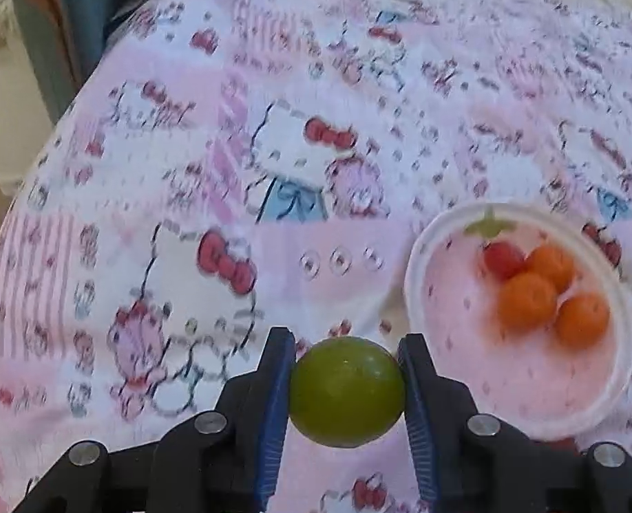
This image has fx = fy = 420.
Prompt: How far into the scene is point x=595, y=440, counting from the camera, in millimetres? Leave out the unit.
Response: 242

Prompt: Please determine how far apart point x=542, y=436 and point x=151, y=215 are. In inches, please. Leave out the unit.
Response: 11.6

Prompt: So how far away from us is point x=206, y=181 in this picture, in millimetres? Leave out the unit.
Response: 300

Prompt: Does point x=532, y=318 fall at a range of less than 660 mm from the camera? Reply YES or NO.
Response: YES

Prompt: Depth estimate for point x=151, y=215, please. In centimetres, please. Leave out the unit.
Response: 27.5

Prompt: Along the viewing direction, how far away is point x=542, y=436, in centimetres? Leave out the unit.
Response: 22.2

